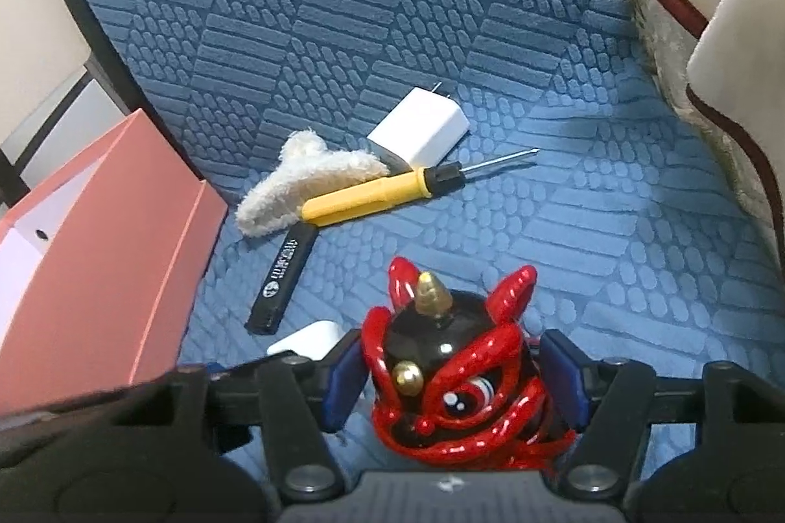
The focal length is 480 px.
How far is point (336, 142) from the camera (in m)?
0.35
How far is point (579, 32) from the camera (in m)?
0.29
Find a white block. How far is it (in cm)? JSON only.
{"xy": [425, 123], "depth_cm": 30.5}
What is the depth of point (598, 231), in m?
0.24
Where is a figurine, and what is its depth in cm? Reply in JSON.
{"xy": [461, 392], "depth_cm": 11.9}
